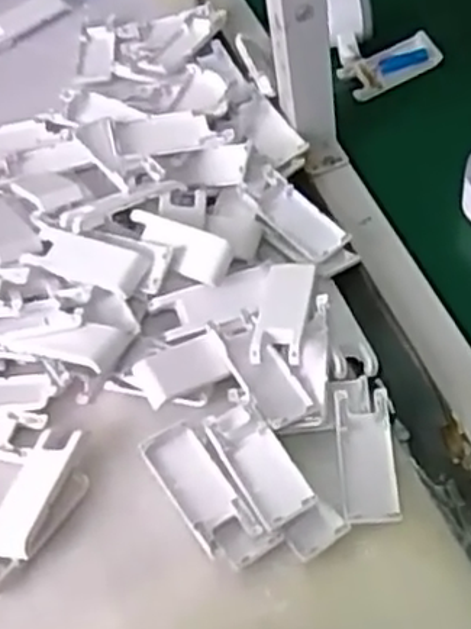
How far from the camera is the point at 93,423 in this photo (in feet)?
2.170

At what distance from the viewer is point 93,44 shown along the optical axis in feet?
3.032

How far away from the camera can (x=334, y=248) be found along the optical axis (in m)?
0.706

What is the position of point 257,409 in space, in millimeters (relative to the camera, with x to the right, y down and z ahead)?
(16, 68, 615)

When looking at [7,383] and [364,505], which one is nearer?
[364,505]

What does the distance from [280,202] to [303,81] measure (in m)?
0.105

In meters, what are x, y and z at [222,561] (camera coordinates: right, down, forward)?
(-0.008, 0.163, 0.567)

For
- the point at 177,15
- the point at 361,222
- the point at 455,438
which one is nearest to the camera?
the point at 455,438

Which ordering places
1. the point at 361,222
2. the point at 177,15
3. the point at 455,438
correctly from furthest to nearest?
the point at 177,15, the point at 361,222, the point at 455,438

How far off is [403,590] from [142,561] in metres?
0.177

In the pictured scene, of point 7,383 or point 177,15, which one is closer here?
point 7,383

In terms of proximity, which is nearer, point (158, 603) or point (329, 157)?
point (158, 603)

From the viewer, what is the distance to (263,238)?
2.402ft

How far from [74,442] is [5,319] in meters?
0.118

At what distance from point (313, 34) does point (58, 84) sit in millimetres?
298

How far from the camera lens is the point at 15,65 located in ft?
3.056

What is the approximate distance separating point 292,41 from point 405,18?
237mm

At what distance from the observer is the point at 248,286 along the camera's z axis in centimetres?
67.9

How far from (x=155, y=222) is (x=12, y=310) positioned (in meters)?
0.131

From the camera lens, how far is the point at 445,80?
0.867 m

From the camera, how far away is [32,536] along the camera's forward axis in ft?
1.955

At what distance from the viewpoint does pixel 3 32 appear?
955mm

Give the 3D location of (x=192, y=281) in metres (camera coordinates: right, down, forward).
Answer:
(-0.033, -0.025, 0.681)
